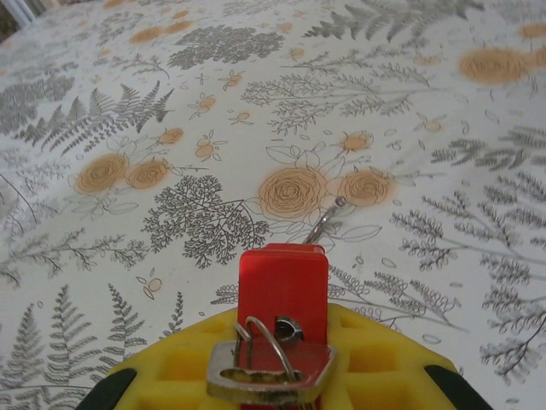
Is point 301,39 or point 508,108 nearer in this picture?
point 508,108

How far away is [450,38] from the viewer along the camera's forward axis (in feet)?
0.871

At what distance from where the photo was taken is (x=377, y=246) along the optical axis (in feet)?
0.537

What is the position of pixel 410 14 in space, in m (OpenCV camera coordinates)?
(0.124, -0.175, 0.302)

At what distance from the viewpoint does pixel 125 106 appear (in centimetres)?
30.1

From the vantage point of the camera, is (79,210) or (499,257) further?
(79,210)

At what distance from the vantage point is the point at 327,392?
0.201ft

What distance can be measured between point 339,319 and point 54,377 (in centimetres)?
14.7

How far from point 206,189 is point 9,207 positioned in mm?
156

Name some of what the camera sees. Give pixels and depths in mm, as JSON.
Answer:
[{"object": "small grey metal key", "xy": [269, 380], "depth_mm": 57}, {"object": "small red padlock", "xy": [283, 286], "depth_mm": 76}]

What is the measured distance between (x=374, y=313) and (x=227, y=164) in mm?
132

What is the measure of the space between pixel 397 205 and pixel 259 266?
4.76 inches

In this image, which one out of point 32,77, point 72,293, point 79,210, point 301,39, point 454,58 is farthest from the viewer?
point 32,77

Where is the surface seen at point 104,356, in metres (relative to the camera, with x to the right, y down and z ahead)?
(-0.081, 0.072, 0.156)

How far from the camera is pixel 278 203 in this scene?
0.193m

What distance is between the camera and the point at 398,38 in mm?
280

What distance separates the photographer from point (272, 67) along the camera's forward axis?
0.291 meters

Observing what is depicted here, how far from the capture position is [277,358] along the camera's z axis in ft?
0.209
